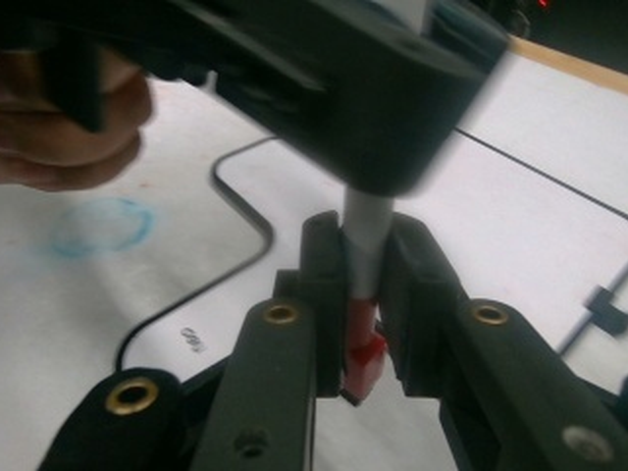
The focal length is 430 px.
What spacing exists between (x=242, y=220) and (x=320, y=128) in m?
0.167

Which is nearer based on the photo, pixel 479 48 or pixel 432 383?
pixel 432 383

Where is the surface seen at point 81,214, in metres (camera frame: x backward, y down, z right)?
(-0.230, -0.011, -0.124)

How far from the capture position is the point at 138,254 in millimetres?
211

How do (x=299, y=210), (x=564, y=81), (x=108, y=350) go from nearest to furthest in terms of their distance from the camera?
(x=108, y=350)
(x=299, y=210)
(x=564, y=81)

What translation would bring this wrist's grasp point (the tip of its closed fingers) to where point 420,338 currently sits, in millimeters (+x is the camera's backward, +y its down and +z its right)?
(37, 12, 7)

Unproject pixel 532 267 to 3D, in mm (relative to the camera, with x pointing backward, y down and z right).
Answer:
(-203, 16, 106)

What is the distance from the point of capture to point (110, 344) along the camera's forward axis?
0.576 feet

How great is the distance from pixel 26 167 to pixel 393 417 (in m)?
0.147

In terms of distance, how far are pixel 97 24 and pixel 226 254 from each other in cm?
14.7

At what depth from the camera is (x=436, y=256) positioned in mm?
81

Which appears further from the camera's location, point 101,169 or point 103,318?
point 103,318

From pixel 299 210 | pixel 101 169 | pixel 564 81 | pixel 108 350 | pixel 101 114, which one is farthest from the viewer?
pixel 564 81

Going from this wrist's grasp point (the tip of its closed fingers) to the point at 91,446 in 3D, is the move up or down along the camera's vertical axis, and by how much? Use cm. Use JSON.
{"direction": "down", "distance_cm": 1.8}

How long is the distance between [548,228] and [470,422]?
190 mm

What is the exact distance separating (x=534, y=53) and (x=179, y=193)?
16.09 inches

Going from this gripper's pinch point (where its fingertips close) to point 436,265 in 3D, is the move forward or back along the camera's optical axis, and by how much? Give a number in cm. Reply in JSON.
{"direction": "back", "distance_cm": 3.4}

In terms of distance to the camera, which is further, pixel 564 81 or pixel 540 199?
pixel 564 81

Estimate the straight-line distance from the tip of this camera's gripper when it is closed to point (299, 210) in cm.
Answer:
12.1

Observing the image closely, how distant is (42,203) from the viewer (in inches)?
9.31

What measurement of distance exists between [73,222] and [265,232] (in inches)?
4.01

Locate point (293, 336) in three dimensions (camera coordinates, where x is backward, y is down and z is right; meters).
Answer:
(-0.064, 0.015, -0.003)

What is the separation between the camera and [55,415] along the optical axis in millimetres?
155

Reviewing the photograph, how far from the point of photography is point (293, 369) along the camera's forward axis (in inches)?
2.28

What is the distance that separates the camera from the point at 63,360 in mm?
170

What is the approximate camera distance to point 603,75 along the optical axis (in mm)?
410

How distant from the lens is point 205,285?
0.198 metres
